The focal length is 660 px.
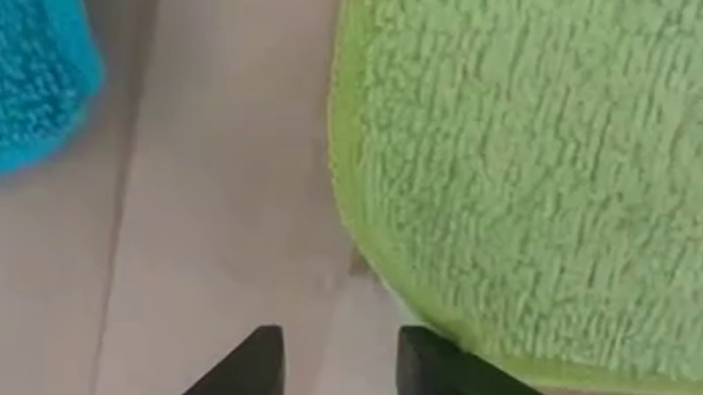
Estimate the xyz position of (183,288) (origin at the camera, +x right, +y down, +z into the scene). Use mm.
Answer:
(-32, 18, 122)

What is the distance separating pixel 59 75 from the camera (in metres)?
0.101

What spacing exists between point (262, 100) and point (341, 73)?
14 millimetres

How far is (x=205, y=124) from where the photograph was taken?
11.5 cm

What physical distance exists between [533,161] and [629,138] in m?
0.017

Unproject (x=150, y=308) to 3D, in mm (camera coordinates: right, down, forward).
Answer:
(-39, 22, 123)

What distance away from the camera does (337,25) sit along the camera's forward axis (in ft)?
0.369

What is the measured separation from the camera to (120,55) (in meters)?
0.111

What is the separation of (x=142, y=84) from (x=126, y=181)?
1.8cm

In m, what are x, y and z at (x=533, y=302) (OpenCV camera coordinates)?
(0.033, 0.019, 0.123)

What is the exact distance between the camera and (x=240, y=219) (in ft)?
0.393

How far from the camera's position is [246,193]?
0.119 m

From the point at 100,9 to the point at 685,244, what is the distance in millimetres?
111

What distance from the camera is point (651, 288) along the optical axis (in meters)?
0.126

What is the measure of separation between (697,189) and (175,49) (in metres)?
0.095

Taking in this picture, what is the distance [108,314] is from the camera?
0.404 ft

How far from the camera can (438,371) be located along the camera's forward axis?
0.280ft
